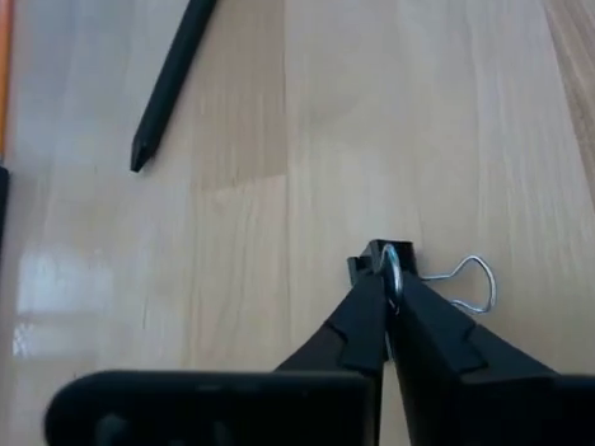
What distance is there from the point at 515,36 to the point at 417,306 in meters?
0.102

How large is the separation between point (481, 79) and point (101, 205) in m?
0.173

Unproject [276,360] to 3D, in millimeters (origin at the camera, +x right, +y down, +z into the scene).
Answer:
(-7, 46, 138)

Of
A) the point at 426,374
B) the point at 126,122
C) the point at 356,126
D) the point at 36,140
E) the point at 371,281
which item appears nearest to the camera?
the point at 426,374

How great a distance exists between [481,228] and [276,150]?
3.23 inches

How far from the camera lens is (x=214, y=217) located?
0.168 m

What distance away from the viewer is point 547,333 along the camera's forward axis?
0.333 feet

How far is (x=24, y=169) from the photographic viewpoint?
24.3 cm

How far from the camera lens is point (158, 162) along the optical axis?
192mm

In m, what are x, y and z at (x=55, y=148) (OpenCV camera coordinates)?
(-0.129, -0.040, 0.234)

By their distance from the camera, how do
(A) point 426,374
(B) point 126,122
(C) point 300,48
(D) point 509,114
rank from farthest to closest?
(B) point 126,122
(C) point 300,48
(D) point 509,114
(A) point 426,374

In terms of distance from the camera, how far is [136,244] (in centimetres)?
18.4

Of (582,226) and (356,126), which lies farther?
(356,126)

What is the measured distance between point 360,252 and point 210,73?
114mm

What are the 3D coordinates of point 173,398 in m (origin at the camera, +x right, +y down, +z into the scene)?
(-0.010, 0.015, 0.036)

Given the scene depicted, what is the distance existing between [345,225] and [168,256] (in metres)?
0.078

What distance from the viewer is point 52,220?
0.715ft

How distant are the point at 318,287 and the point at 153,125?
110 mm

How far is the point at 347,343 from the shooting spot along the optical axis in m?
0.067

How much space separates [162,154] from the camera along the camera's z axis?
0.631 ft

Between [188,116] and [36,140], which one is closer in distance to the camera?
[188,116]

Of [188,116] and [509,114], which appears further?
[188,116]

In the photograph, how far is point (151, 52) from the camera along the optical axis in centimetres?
21.7
